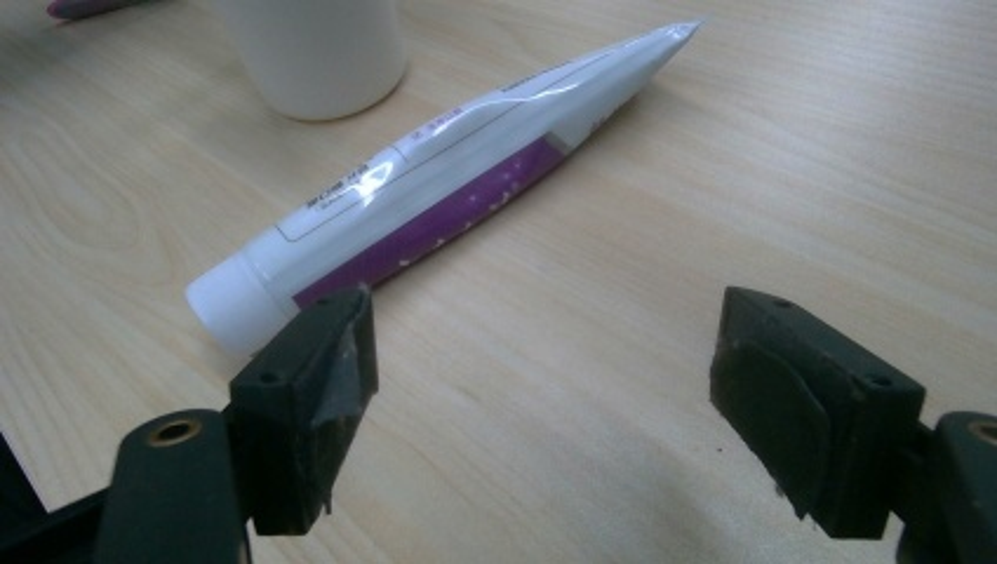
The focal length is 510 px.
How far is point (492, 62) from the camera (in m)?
0.239
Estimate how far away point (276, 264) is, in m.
0.142
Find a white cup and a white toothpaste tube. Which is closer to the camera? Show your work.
White cup: at (320, 48), depth ≈ 19.8 cm
White toothpaste tube: at (454, 170), depth ≈ 16.5 cm
Depths: 16.5 < 19.8
Closer to the camera: white toothpaste tube
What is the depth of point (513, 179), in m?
0.174
